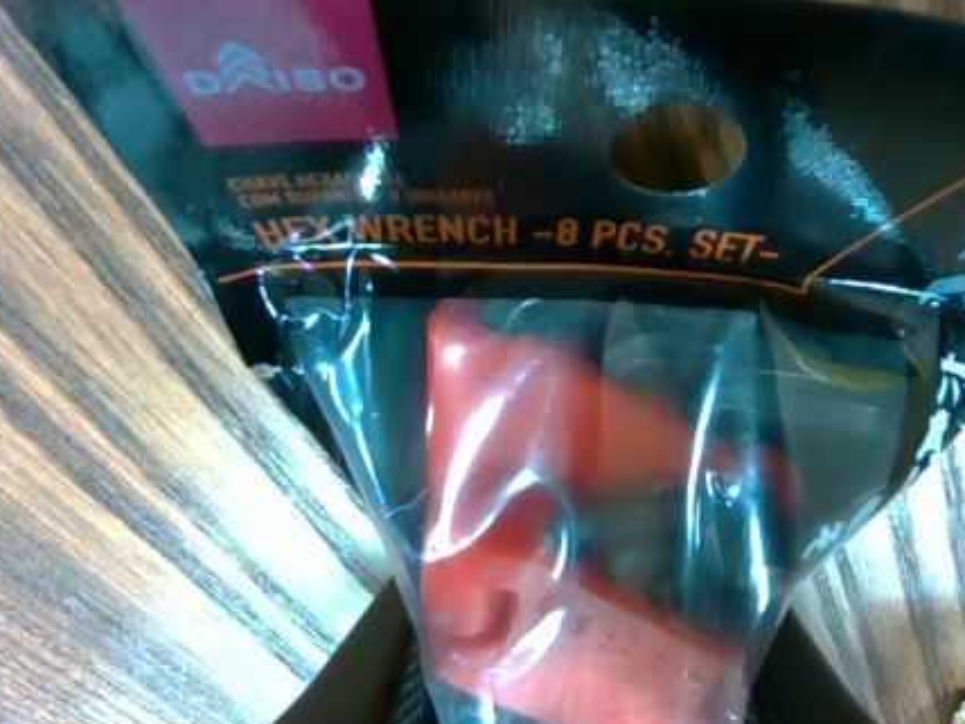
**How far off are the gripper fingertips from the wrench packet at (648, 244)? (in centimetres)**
5.4 centimetres

